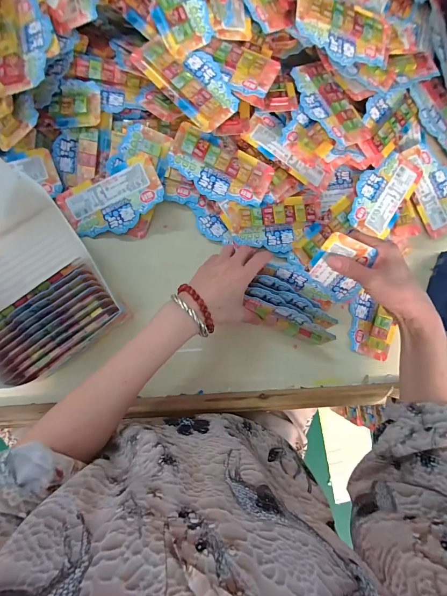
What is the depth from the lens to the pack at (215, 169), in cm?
43.2
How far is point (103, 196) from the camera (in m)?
0.419
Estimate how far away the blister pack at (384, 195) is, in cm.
46.7
